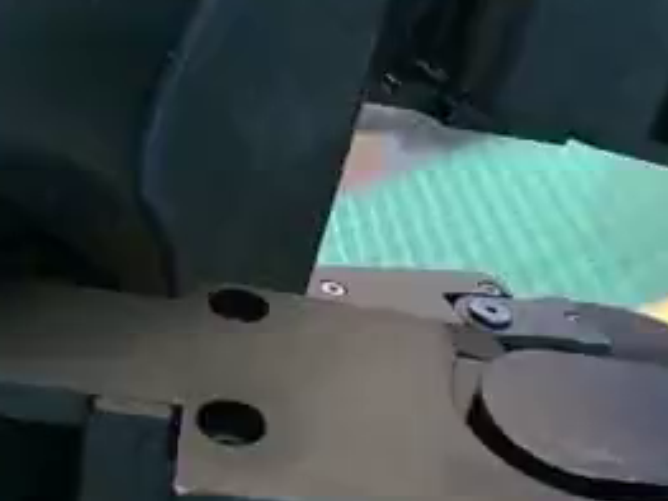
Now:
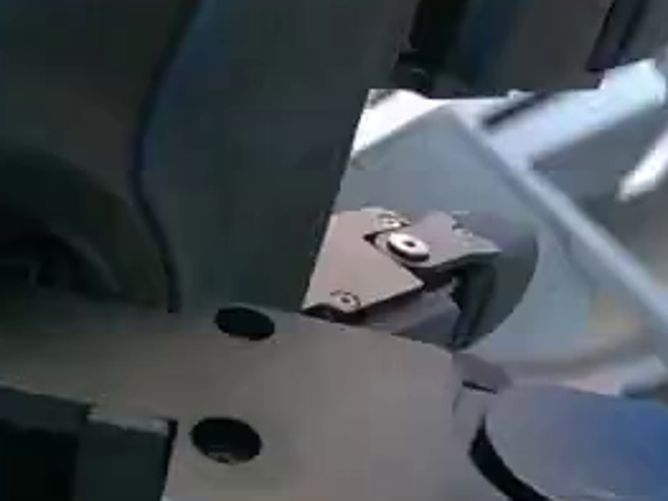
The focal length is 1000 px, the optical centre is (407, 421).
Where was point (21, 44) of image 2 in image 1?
on the gripper
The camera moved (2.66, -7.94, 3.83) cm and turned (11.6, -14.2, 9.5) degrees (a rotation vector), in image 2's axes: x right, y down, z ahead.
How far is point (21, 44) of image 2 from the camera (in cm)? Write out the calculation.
Same point in image 1: it moves with the camera, so can't triangulate
Depth ≈ 5.6 cm
